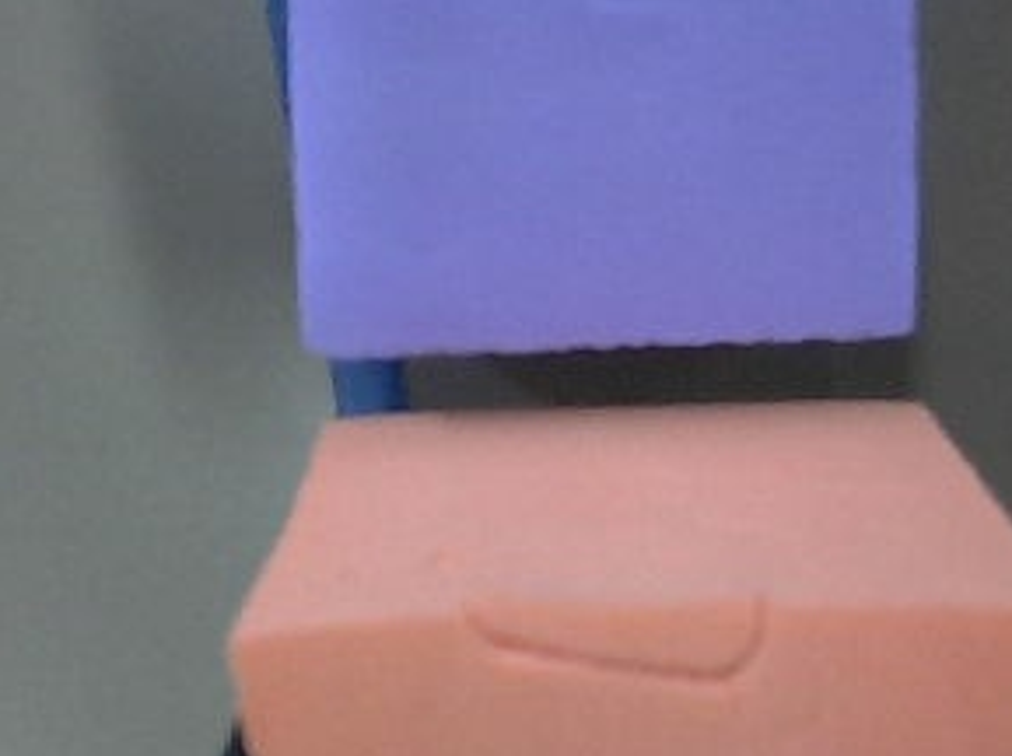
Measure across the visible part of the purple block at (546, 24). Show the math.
Real span: about 5.8 cm
Edges: (291, 35), (911, 9)
Span in the image = sqrt((911 - 291)^2 + (35 - 9)^2) = 621 px
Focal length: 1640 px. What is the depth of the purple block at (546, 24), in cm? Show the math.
Distance = focal length * real span / span in the image = 1640 * 5.8 / 621 = 15.3 cm
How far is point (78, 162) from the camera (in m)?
0.221
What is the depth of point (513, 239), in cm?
15.6
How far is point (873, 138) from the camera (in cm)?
15.3
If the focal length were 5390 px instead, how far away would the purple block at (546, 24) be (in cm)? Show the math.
Distance = focal length * real span / span in the image = 5390 * 5.8 / 621 = 50.3 cm
